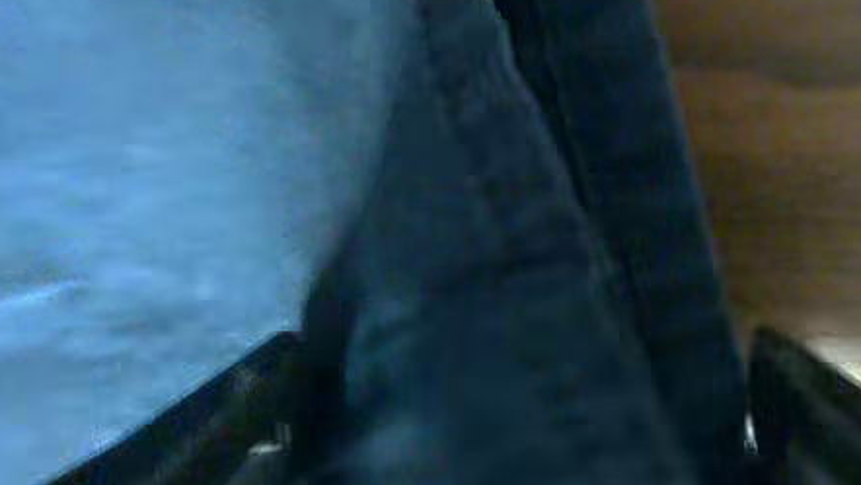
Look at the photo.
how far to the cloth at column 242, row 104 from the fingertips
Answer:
6.8 centimeters
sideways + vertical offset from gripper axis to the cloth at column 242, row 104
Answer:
left 5.0 centimeters, up 3.2 centimeters
